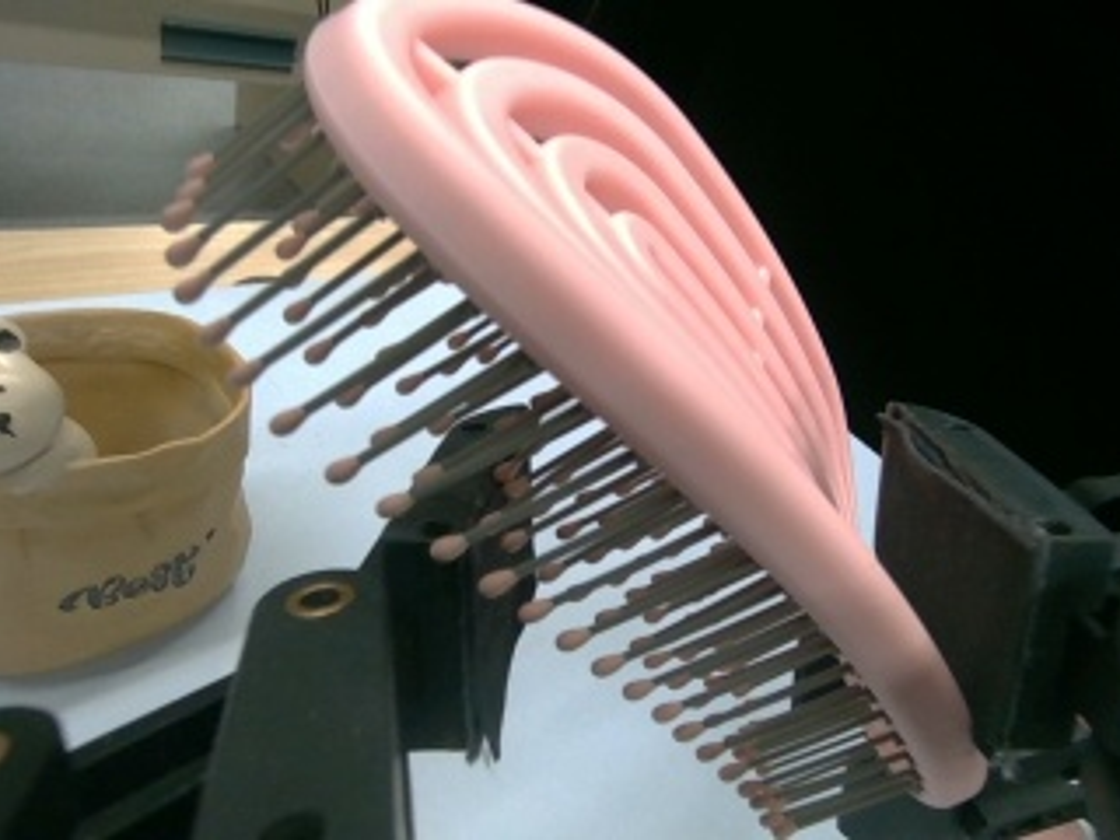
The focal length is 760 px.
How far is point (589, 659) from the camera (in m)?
0.278
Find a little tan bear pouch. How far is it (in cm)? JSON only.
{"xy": [78, 526], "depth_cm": 18.6}
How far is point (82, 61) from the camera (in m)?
1.160
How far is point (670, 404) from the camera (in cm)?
6.4
